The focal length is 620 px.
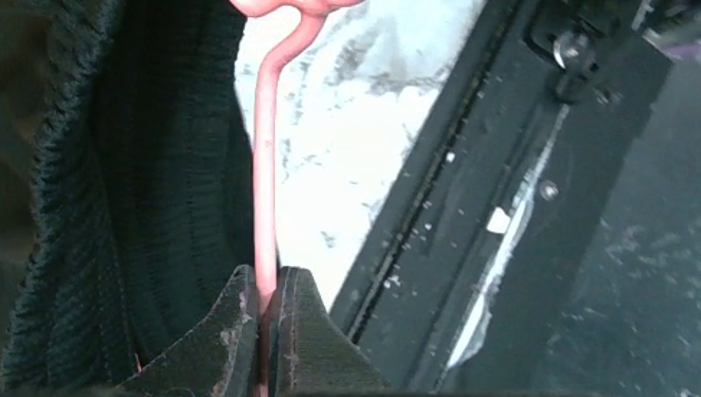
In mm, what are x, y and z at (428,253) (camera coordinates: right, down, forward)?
(49, 36, 406)

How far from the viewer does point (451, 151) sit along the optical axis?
415mm

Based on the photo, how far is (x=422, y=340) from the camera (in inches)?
15.78

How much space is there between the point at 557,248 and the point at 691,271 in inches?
4.58

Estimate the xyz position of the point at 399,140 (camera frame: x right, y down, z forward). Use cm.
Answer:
(3.0, -3.7, 40.2)

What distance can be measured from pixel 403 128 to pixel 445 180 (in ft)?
0.14

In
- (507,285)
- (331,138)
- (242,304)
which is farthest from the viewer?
(507,285)

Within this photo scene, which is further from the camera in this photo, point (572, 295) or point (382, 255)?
point (572, 295)

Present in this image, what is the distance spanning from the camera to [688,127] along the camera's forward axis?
47.6 centimetres

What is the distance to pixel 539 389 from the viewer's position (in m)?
0.42

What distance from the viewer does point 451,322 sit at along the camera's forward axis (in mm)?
407

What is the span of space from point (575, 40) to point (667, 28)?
85 millimetres

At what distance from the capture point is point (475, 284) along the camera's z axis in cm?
41.4

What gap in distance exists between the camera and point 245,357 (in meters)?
0.09

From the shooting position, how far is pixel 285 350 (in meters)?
0.09

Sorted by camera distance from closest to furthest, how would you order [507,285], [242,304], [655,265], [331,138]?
[242,304] < [331,138] < [507,285] < [655,265]

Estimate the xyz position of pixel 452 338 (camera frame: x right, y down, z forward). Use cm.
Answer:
(6.5, 9.1, 40.7)

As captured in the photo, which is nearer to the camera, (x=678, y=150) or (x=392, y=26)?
(x=392, y=26)

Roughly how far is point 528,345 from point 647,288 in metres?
0.10

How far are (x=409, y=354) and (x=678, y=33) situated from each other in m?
0.31

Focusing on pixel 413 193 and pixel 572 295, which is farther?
pixel 572 295

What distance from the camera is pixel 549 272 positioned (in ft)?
1.42

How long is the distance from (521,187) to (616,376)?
0.495 ft
